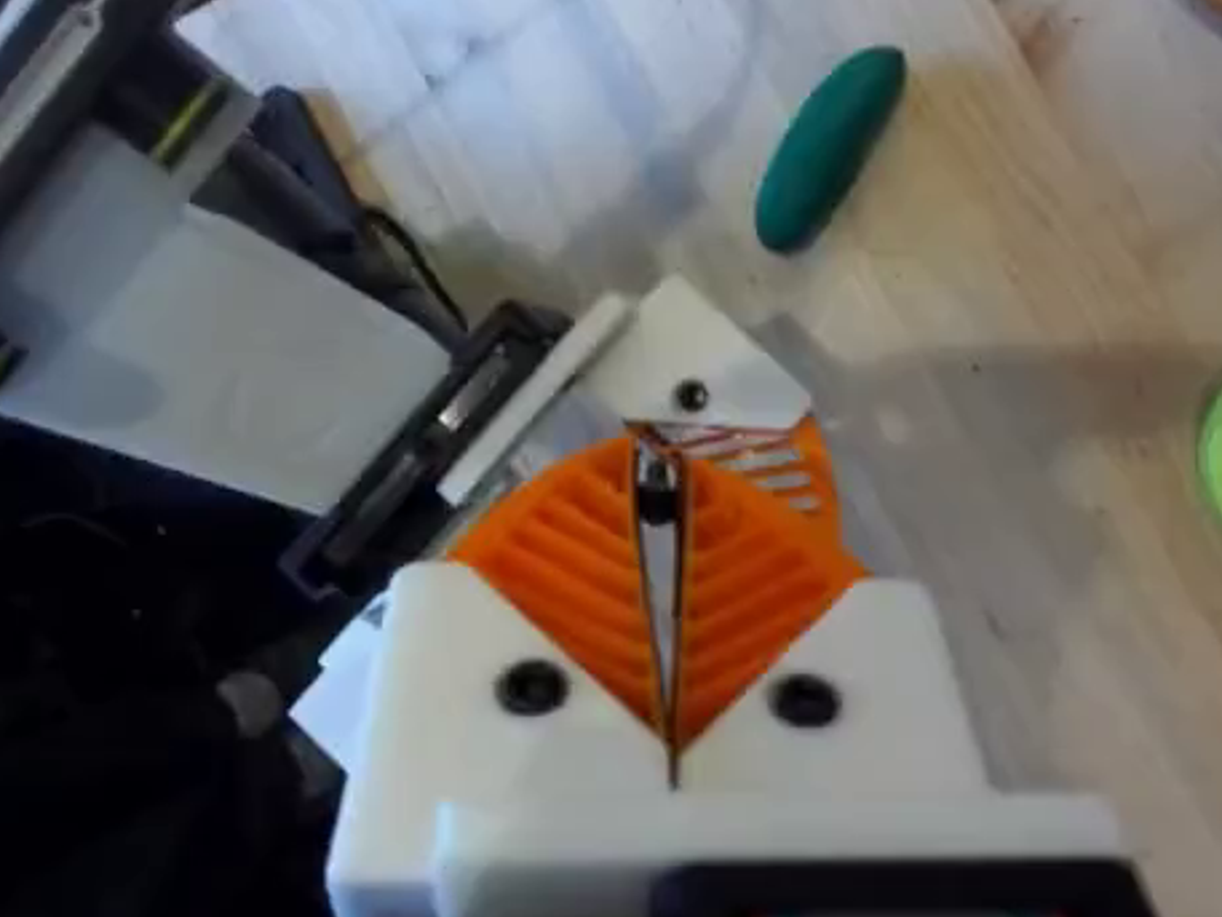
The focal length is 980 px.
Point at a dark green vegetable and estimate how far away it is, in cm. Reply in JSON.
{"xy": [824, 143], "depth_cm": 38.5}
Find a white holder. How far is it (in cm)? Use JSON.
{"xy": [680, 370], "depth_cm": 25.8}
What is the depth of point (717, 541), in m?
0.169
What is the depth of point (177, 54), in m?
0.166
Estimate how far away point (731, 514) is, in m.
0.173
